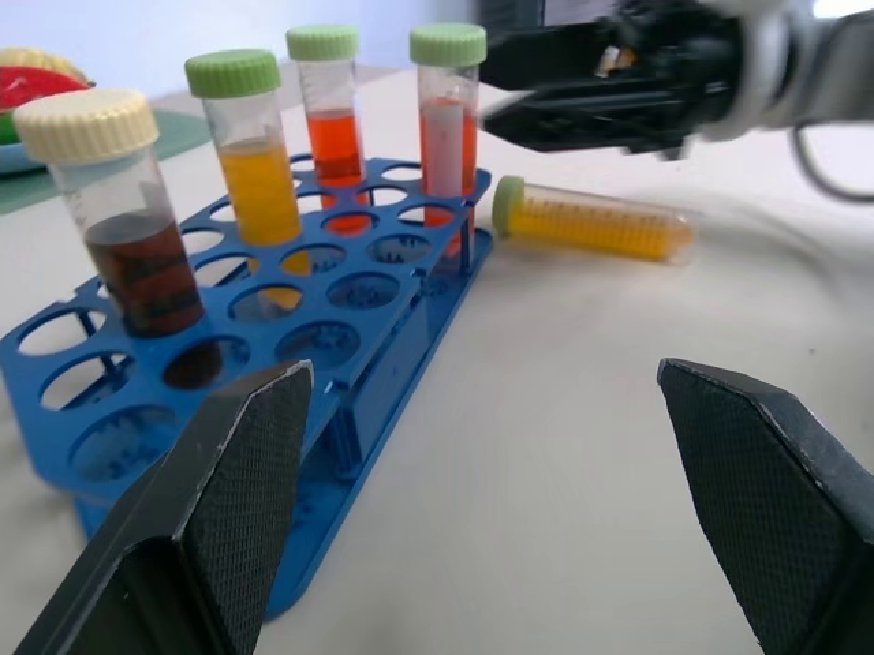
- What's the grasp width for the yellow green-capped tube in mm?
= 33
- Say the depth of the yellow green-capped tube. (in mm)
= 311
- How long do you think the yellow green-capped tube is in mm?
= 112
